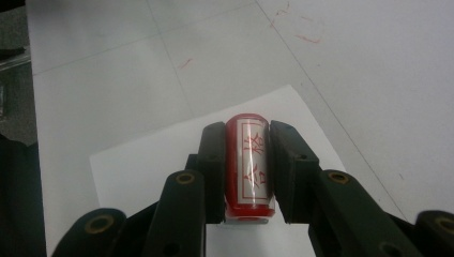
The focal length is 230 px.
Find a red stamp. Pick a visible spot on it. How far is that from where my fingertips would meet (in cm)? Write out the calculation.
Where the fingertips would meet: at (245, 141), depth ≈ 11.2 cm
Red stamp: at (246, 165), depth ≈ 8.6 cm
Forward = object depth - fingertip depth = 8.6 - 11.2 = -2.6 cm
Right of the fingertips ≈ -0.1 cm
Down from the fingertips ≈ 0.7 cm
Total distance = sqrt(forward^2 + right^2 + down^2) = sqrt((-2.6)^2 + (-0.1)^2 + 0.7^2) = 2.7 cm
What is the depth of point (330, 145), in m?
0.154
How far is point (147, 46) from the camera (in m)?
0.193
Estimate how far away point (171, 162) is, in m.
0.152
